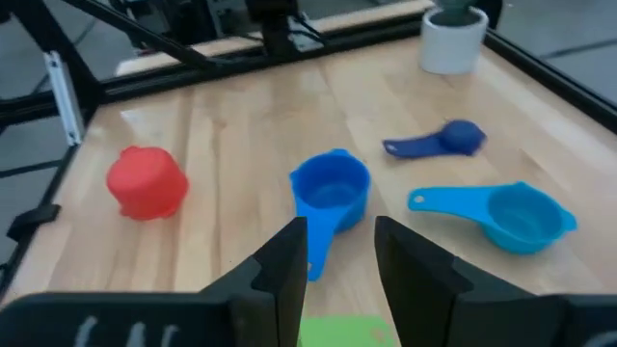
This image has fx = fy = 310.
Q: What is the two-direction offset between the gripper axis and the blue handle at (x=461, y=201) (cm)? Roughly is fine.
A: Move the gripper 13 cm to the right and 7 cm down.
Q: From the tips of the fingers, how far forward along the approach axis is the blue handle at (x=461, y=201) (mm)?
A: 174 mm in the pointing direction.
